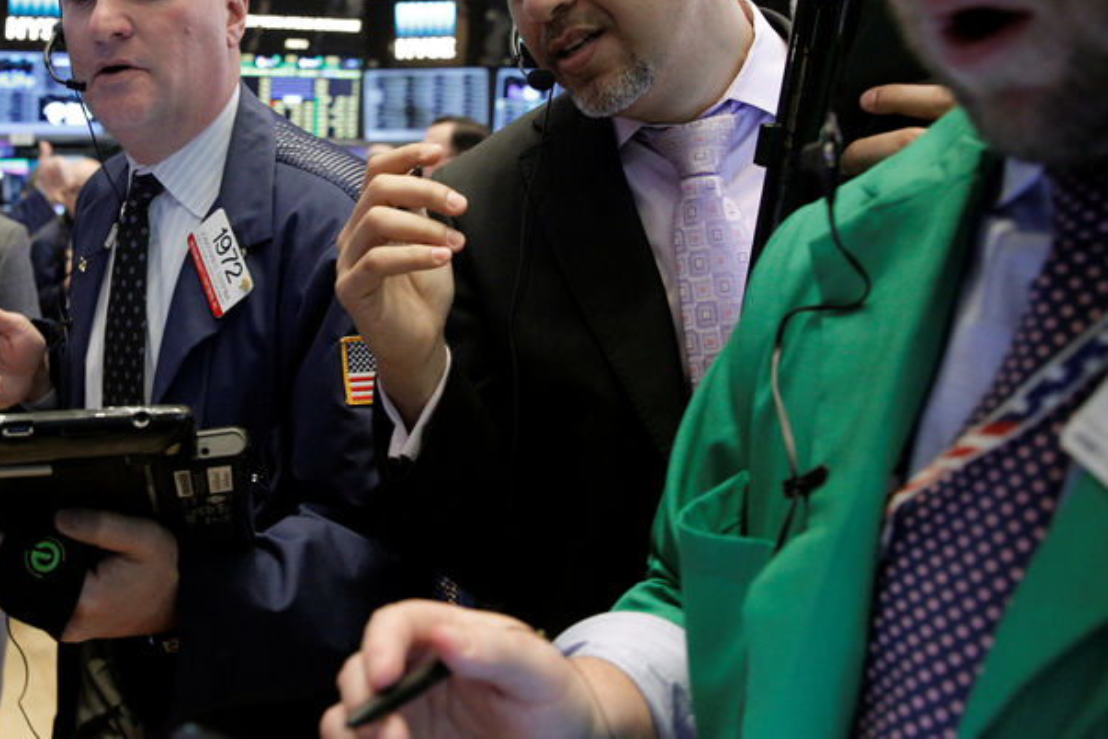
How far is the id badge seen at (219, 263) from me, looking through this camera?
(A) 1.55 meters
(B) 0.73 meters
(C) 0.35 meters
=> A
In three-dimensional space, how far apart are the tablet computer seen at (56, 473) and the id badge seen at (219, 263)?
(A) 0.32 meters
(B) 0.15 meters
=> A
